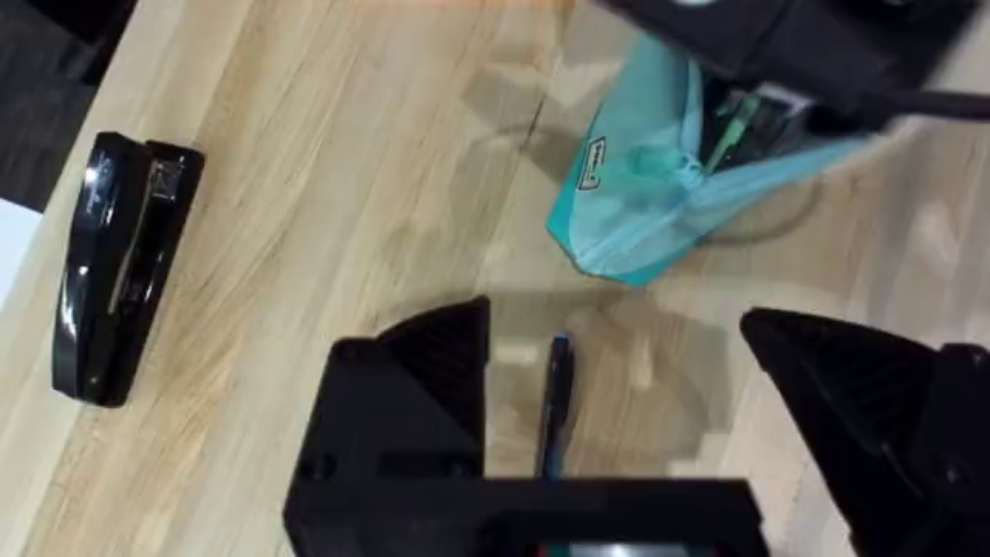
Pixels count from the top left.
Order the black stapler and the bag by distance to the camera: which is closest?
The bag

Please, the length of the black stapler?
17.1 centimeters

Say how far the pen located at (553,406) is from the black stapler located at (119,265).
29.1 centimeters

